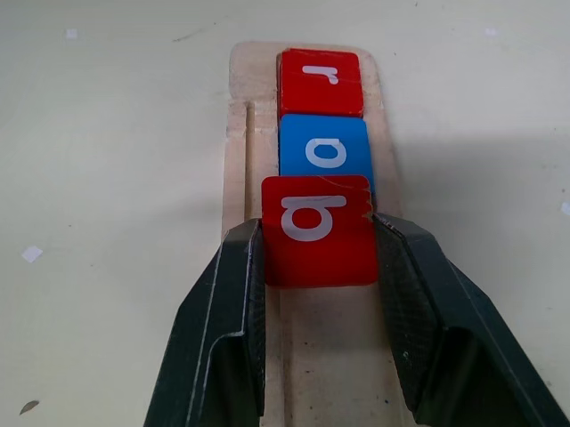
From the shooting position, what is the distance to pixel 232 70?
0.470 feet

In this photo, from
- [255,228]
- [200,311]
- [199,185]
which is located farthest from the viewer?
[199,185]

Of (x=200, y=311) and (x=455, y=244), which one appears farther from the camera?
(x=455, y=244)

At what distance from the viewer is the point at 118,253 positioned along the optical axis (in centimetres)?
11.1

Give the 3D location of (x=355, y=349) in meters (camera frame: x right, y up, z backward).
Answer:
(0.021, -0.038, -0.098)

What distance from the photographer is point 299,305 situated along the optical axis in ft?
0.342

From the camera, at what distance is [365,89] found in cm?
14.3

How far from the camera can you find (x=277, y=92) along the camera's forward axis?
138 millimetres

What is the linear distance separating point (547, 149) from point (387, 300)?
104mm

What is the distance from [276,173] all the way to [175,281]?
49mm

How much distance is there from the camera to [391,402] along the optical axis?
9.2 centimetres

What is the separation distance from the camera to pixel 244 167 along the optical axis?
0.406ft

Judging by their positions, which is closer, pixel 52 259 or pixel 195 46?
pixel 52 259

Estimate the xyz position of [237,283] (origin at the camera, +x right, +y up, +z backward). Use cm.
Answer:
(-0.8, -1.4, -6.8)

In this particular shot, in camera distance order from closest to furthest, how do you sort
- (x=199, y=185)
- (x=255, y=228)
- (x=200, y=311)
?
(x=200, y=311) → (x=255, y=228) → (x=199, y=185)

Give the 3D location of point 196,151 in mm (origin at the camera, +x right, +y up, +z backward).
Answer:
(-31, 22, -128)

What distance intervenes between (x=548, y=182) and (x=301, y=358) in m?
0.113

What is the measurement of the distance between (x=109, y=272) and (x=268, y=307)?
5.1 centimetres

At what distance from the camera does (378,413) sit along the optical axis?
91 millimetres

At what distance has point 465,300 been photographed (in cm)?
6.2

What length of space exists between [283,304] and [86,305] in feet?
0.193
